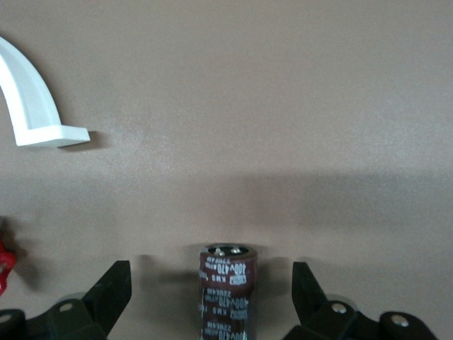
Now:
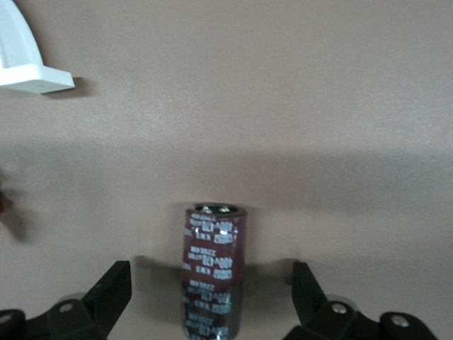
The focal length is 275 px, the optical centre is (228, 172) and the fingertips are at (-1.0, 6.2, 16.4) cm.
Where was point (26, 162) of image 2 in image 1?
[42, 212]
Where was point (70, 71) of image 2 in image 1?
[85, 126]
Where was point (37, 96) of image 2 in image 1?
[53, 150]
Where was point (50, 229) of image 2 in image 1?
[64, 276]
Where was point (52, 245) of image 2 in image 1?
[66, 292]
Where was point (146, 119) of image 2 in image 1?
[158, 167]
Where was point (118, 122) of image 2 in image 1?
[131, 171]
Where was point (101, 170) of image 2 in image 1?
[115, 216]
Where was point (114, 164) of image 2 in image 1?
[127, 210]
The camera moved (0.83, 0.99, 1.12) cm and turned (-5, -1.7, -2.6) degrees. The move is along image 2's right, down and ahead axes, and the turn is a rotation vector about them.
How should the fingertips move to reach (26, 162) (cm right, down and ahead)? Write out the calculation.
In image 1: (42, 212)
Lens distortion: small
Without the rotation = (42, 212) rotated by (5, 1.7, 2.6) degrees = (54, 179)
Parallax in x = 54 - 26 = 28 px
Pixels from centre = 54 - 228 = -174 px
Depth = (focal length × move right - pixels from centre × move ahead) / parallax = (275 × 0.83 - (-174) × 1.12) / 28 = (228.25 - (-194.88)) / 28 = 423.13 / 28 = 15.1 cm
Right of the camera = (x - centre x) × depth / focal length = (26 - 228) × 15.1 / 275 = -11.1 cm
Down from the camera = (y - centre y) × depth / focal length = (162 - 172) × 15.1 / 275 = -0.5 cm
Offset = (right, down, depth) - fingertips = (-11.1, -0.5, 15.1) - (-1.0, 6.2, 16.4) = (-10.1, -6.7, -1.3) cm
Between the fingers? no
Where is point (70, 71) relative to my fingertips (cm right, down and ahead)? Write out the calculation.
In image 1: (85, 126)
Lens distortion: small
Without the rotation = (85, 126) rotated by (5, 1.7, 2.6) degrees = (95, 95)
Parallax in x = 95 - 70 = 25 px
Pixels from centre = 95 - 228 = -133 px
Depth = (focal length × move right - pixels from centre × move ahead) / parallax = (275 × 0.83 - (-133) × 1.12) / 25 = (228.25 - (-148.96)) / 25 = 377.21 / 25 = 15.1 cm
Right of the camera = (x - centre x) × depth / focal length = (70 - 228) × 15.1 / 275 = -8.7 cm
Down from the camera = (y - centre y) × depth / focal length = (71 - 172) × 15.1 / 275 = -5.5 cm
Offset = (right, down, depth) - fingertips = (-8.7, -5.5, 15.1) - (-1.0, 6.2, 16.4) = (-7.7, -11.7, -1.3) cm
Between the fingers? no
